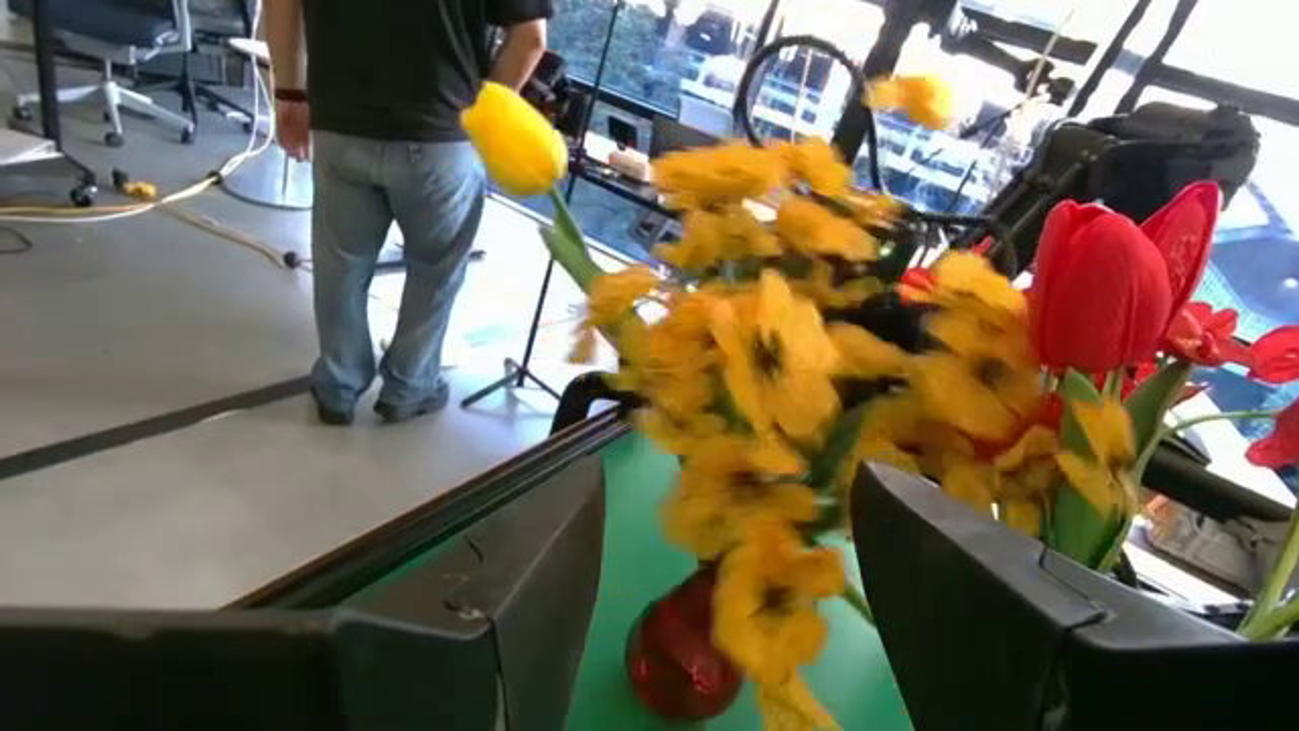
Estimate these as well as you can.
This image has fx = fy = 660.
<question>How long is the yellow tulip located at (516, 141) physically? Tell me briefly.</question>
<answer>It measures roughly 0.043m.</answer>
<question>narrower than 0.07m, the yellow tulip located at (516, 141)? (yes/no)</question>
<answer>Yes</answer>
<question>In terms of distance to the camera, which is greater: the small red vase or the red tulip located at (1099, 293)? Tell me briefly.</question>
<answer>The small red vase, by depth.</answer>
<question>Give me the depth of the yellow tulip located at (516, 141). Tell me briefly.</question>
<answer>The depth is 0.265m.</answer>
